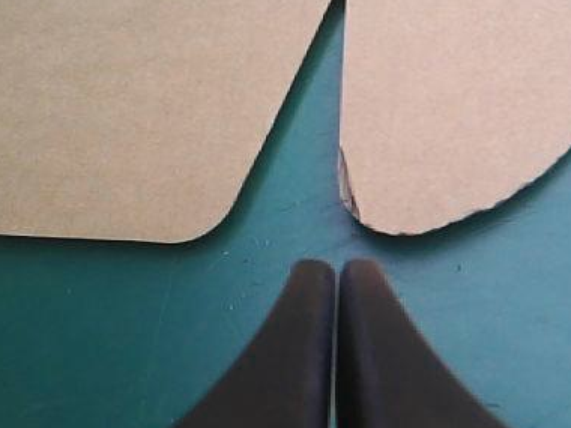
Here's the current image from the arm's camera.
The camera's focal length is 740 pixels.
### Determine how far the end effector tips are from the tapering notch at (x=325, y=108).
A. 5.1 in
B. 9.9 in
A. 5.1 in

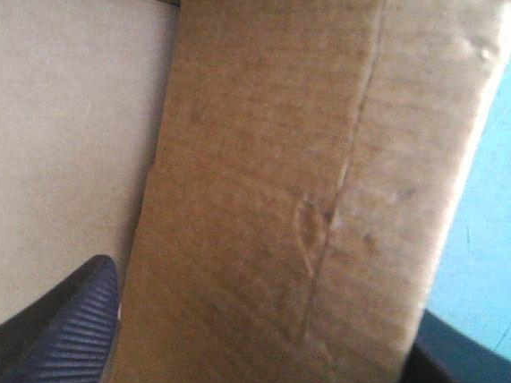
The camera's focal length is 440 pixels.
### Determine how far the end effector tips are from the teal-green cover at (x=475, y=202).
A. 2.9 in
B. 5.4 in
B. 5.4 in

